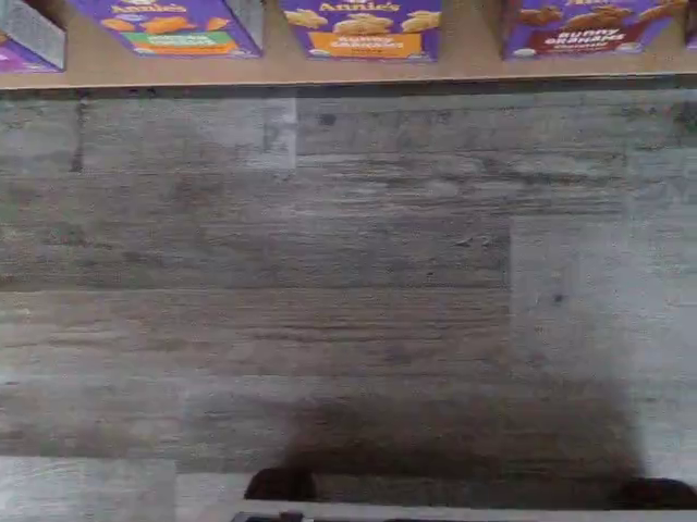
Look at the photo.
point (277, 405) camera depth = 771 mm
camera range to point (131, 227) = 795 mm
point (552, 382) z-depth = 739 mm
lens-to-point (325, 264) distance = 769 mm
